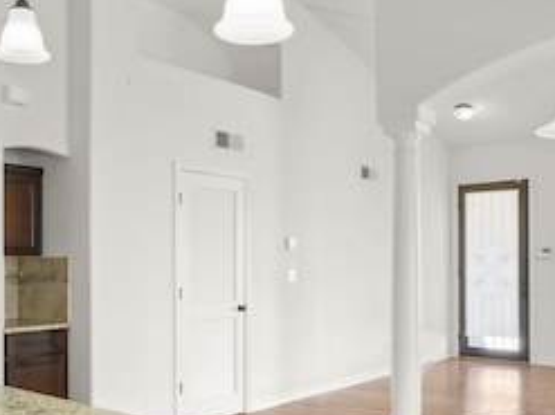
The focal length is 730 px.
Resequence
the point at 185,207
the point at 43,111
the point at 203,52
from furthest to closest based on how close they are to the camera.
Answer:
1. the point at 203,52
2. the point at 185,207
3. the point at 43,111

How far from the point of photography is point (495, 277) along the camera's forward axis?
10.7 metres

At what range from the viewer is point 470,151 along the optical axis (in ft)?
36.0

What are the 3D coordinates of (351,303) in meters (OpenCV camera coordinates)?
(0.81, 1.10, 8.28)

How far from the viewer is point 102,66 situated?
5334 millimetres

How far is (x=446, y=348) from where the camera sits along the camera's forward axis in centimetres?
1074

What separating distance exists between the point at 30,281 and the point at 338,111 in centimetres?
397

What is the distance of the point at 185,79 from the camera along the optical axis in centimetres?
608

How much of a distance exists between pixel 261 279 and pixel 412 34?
8.16ft

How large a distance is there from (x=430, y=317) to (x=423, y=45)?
5578 mm

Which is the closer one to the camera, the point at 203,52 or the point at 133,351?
the point at 133,351

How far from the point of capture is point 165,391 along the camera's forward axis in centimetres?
569

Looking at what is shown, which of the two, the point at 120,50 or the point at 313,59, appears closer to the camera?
the point at 120,50

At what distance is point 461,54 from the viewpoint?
558cm

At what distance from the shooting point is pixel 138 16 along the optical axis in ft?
20.4

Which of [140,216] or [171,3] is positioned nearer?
[140,216]

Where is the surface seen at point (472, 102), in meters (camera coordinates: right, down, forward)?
(2.28, -1.22, 9.18)

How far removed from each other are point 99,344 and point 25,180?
1310 millimetres

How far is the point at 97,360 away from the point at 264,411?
210 centimetres

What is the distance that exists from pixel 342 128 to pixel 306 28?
116 cm

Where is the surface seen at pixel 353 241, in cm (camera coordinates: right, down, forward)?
(82, 40, 830)

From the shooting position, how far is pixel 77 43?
5299mm

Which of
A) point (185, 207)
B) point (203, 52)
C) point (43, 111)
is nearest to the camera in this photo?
point (43, 111)
